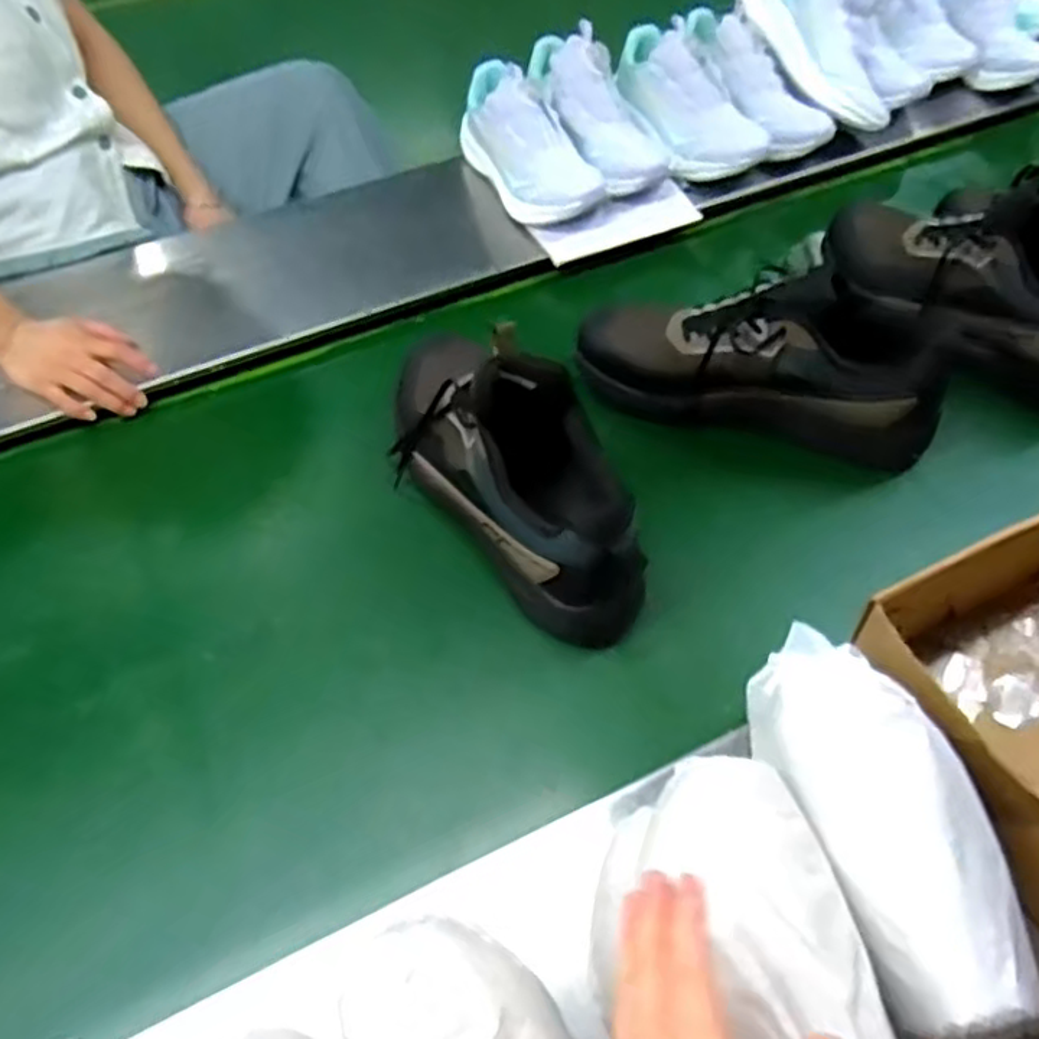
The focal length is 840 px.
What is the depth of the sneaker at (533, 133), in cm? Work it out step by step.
Opposite edges: (475, 68), (585, 213)
Actual size parallel to the image plane ≈ 20.8 cm
Size in pixels = √((585 - 475)² + (213 - 68)²) = 182 px
Depth = focal length · actual size / size in pixels = 840 · 20.8 / 182 = 96.0 cm
